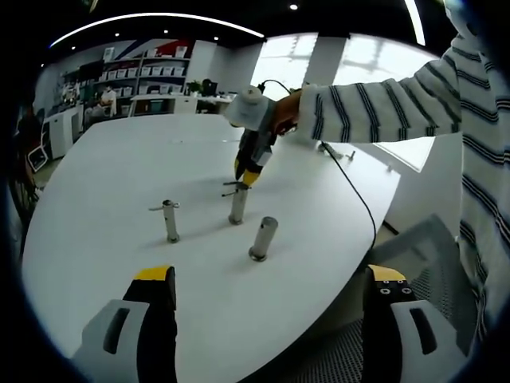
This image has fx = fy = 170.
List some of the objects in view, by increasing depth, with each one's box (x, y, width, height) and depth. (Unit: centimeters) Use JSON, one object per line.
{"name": "white cabinet", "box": [174, 97, 23, 17], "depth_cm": 230.7}
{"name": "green potted plant", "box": [188, 81, 14, 16], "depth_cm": 255.5}
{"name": "white storage box", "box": [151, 66, 12, 10], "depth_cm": 293.5}
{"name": "white storage box", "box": [163, 66, 11, 11], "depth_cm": 316.6}
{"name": "white storage box", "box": [174, 67, 10, 10], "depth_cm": 337.7}
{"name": "white storage box", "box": [160, 85, 11, 9], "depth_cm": 345.1}
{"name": "white storage box", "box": [171, 85, 11, 8], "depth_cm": 366.9}

